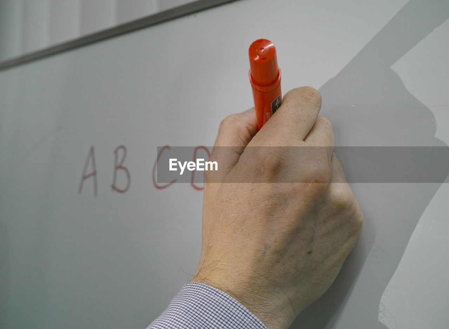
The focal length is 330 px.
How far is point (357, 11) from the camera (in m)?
0.247
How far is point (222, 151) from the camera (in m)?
0.242
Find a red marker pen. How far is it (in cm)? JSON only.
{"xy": [264, 79], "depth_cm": 19.0}
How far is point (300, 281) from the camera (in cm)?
20.1
